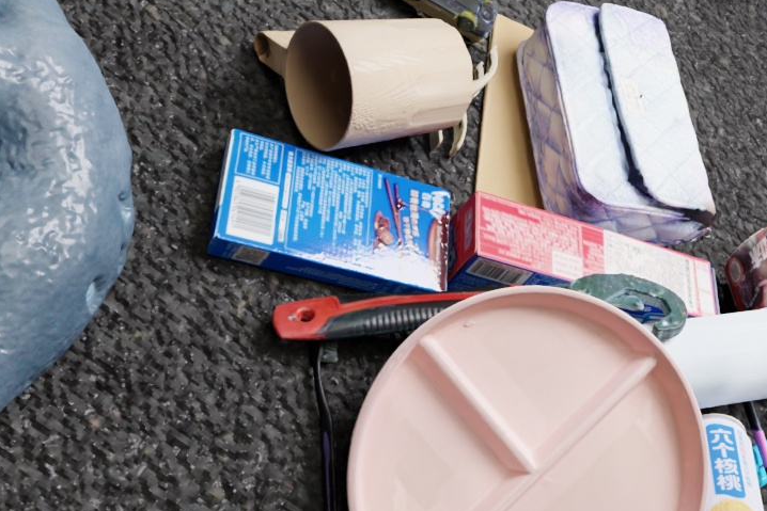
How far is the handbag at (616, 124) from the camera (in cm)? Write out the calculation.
Edges: (574, 2), (634, 238)
Actual size ≈ 19.3 cm
Size in the image = sqrt((634 - 574)^2 + (238 - 2)^2) = 244 px
Focal length ≈ 980 px
Distance = focal length * actual size / size in the image = 980 * 19.3 / 244 = 77.5 cm
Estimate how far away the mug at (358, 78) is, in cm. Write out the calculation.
Edges: (265, 64), (491, 71)
Actual size ≈ 15.8 cm
Size in the image = sqrt((491 - 265)^2 + (71 - 64)^2) = 226 px
Distance = focal length * actual size / size in the image = 980 * 15.8 / 226 = 68.5 cm
